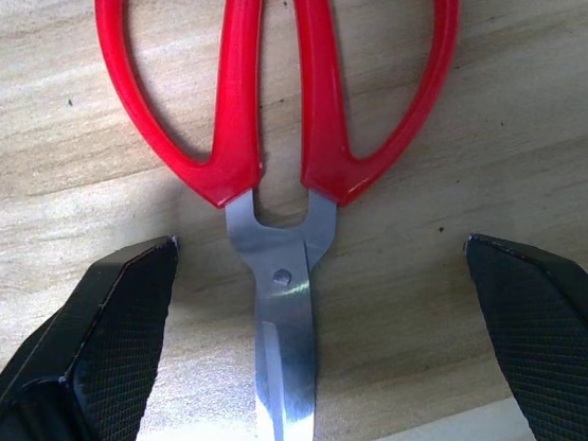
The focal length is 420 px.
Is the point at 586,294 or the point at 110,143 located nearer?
the point at 586,294

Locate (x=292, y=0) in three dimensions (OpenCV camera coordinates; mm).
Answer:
(0, -55, 103)

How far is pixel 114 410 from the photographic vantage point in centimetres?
6.7

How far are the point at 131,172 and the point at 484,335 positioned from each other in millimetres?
97

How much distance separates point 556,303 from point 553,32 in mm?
75

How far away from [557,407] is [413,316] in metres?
0.038

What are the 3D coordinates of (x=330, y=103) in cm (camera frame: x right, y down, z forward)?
(0.8, -2.8, 10.0)

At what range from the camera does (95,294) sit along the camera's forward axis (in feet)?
0.223

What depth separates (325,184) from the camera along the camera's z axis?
0.328ft

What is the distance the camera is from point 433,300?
10.5cm

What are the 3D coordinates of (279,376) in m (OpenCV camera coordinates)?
(-0.004, 0.038, 0.101)

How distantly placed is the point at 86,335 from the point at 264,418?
0.188ft

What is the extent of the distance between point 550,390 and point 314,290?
5.1 cm

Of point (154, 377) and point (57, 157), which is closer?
point (154, 377)

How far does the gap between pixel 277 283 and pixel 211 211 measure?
0.079ft

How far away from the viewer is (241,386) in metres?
0.103

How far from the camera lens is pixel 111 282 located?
70 mm

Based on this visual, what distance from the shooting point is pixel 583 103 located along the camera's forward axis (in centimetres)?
10.7

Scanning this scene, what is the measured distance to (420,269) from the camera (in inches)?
4.12

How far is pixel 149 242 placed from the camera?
0.093 m

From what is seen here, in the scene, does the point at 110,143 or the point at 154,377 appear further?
the point at 110,143
